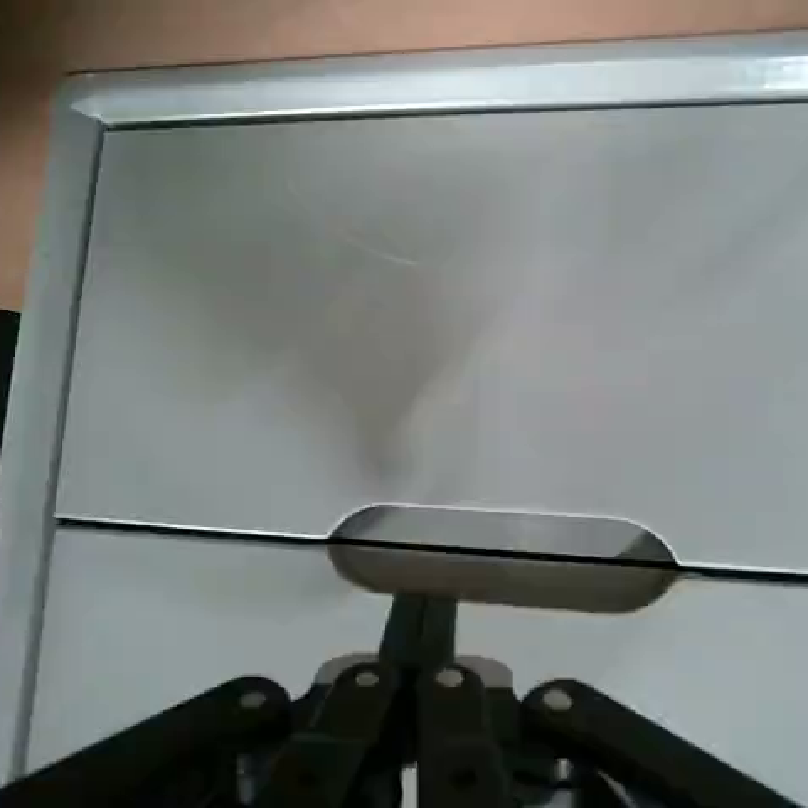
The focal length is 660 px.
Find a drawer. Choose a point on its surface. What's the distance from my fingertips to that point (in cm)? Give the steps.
Where the fingertips would meet: pixel (427, 625), depth: about 15.6 cm
Drawer: pixel (704, 327), depth: about 20.0 cm
Ahead = object depth - fingertip depth = 20.0 - 15.6 = 4.4 cm
Right of the fingertips: about 8.2 cm
Down from the fingertips: about -7.7 cm
Distance = sqrt(ahead^2 + right^2 + down^2) = sqrt(4.4^2 + 8.2^2 + (-7.7)^2) = 12.1 cm
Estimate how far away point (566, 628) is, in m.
0.194
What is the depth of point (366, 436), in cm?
21.3
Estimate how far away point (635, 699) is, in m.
0.187
